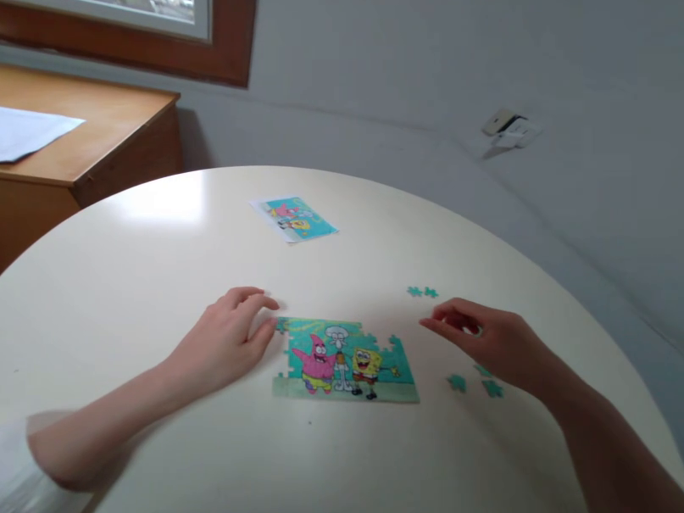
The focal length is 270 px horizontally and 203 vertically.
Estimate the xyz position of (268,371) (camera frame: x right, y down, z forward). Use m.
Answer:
(-0.074, 0.151, 0.266)

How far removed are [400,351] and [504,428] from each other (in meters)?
0.118

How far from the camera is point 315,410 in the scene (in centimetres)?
25.9

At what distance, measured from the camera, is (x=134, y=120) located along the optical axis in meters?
0.579

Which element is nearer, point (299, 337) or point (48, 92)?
point (299, 337)

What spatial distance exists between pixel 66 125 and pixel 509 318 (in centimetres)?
90.5

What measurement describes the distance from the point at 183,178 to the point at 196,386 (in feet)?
1.507

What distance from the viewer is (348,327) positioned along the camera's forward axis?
0.333 meters

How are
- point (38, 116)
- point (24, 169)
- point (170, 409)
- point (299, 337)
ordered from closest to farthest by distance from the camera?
point (170, 409)
point (299, 337)
point (24, 169)
point (38, 116)

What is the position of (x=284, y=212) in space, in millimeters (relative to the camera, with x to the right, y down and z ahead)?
(-99, -101, 456)

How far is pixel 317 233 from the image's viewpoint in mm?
443

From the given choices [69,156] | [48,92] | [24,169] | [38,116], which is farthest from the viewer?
[48,92]

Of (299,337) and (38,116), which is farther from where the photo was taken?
(38,116)

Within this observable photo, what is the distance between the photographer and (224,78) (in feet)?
2.761

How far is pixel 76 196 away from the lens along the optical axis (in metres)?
0.411

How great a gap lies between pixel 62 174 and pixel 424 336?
2.212 feet

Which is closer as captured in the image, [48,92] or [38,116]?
[38,116]

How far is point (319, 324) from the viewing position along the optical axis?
0.322 meters

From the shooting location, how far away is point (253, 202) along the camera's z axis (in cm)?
44.8

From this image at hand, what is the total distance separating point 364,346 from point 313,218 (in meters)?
0.274

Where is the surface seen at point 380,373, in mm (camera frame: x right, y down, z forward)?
(37, 162, 311)

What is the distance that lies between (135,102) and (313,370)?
1.039m

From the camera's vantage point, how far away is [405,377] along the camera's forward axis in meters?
0.319
